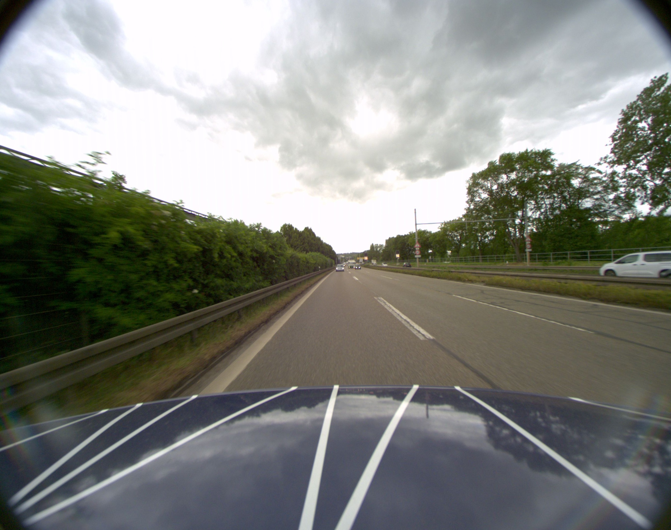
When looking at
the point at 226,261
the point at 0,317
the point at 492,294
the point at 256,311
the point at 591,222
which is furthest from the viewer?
the point at 591,222

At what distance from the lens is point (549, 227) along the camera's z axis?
110 ft

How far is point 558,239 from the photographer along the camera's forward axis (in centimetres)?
3245

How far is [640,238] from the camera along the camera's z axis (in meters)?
27.4

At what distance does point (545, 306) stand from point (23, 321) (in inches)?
464

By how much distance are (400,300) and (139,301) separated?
319 inches

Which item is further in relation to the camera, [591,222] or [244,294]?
[591,222]

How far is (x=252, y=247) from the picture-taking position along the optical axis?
9.13m

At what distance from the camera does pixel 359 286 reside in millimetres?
15867

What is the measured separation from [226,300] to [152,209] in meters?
2.89

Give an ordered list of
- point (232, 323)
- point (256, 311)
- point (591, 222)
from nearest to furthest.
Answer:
1. point (232, 323)
2. point (256, 311)
3. point (591, 222)

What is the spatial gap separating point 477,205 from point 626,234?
1651cm

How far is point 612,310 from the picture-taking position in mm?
6943

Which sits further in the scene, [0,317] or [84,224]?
[84,224]

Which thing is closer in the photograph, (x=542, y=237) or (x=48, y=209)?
(x=48, y=209)

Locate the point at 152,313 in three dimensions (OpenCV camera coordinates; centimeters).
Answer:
(-314, 77, 402)

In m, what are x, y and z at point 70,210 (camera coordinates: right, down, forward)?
(-3.45, -0.74, 3.05)

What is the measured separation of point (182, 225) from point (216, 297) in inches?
76.2

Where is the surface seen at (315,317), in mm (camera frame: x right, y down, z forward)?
(-664, 1596, 7521)

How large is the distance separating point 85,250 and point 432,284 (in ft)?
53.4

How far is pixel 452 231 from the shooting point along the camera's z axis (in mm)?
62191

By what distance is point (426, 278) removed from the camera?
70.9 feet

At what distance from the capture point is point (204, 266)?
5.93 m
